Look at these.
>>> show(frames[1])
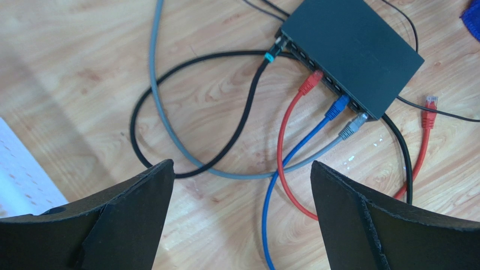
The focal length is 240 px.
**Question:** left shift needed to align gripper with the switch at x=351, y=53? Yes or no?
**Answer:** no

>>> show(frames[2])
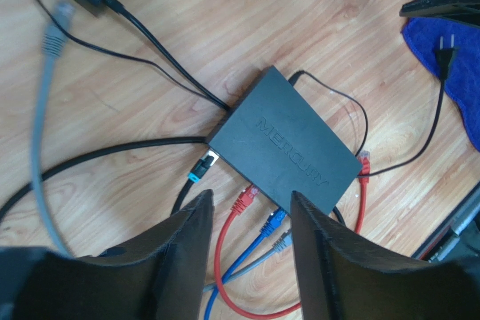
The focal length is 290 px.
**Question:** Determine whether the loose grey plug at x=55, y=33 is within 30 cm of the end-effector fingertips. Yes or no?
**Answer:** yes

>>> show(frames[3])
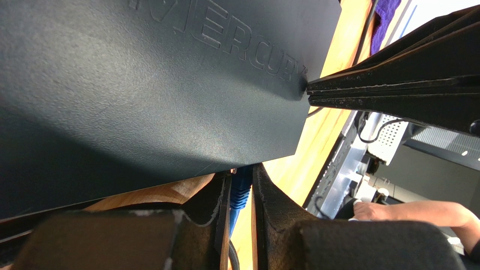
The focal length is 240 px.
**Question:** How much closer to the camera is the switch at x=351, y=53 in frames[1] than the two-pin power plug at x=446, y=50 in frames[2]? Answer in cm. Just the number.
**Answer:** 10.2

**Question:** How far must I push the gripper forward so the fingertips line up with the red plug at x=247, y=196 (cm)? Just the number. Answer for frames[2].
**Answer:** 8.0

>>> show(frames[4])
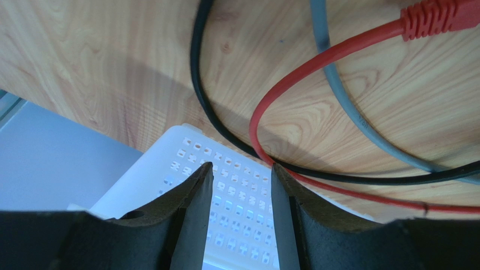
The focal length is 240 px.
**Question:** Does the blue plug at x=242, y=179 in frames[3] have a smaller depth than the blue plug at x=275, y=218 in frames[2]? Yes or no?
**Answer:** yes

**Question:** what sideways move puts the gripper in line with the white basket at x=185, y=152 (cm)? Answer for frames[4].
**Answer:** left 4.9

